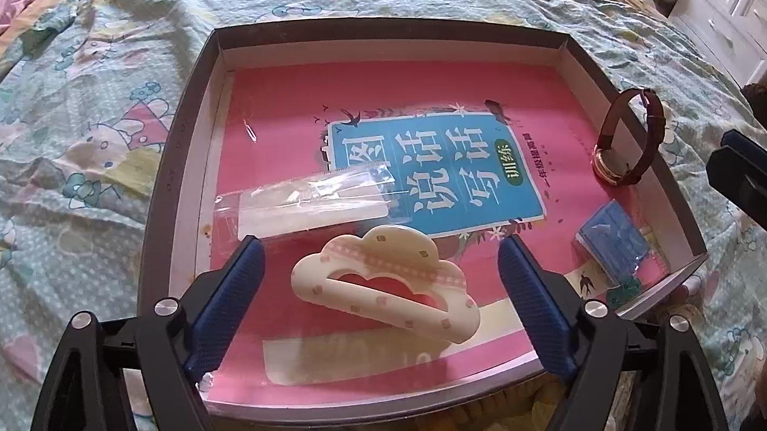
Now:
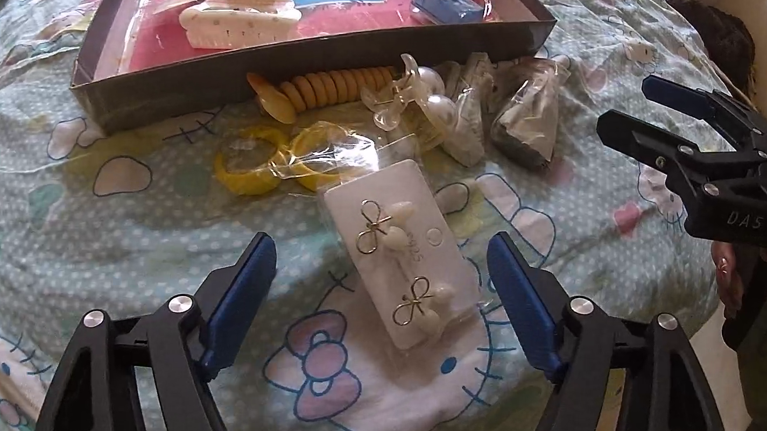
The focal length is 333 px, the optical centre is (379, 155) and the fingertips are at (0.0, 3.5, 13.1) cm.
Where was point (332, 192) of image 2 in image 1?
out of view
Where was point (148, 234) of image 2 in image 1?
out of view
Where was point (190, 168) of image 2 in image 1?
out of view
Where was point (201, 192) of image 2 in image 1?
out of view
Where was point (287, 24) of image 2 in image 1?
[463, 332]
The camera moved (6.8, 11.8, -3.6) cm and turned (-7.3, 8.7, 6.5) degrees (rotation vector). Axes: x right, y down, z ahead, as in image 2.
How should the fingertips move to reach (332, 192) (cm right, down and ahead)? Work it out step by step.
In image 1: out of view, so can't triangulate
Depth ~ 11.6 cm
Right of the camera = (x - centre x) * depth / focal length = (332 - 379) * 11.6 / 333 = -1.6 cm
Down from the camera = (y - centre y) * depth / focal length = (192 - 155) * 11.6 / 333 = 1.3 cm
From the fingertips = (right, down, depth) - fingertips = (-1.6, 1.3, 11.6) - (0.0, 3.5, 13.1) = (-1.6, -2.2, -1.5) cm
Would the fingertips close on that exact spot? no
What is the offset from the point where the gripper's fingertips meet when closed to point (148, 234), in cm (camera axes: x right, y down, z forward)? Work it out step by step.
In image 1: out of view, so can't triangulate
Depth ~ 11.3 cm
Right of the camera ~ -9.8 cm
Down from the camera ~ 3.4 cm
From the fingertips = (right, down, depth) - fingertips = (-9.8, 3.4, 11.3) - (0.0, 3.5, 13.1) = (-9.8, -0.1, -1.8) cm
Would the fingertips close on that exact spot? no
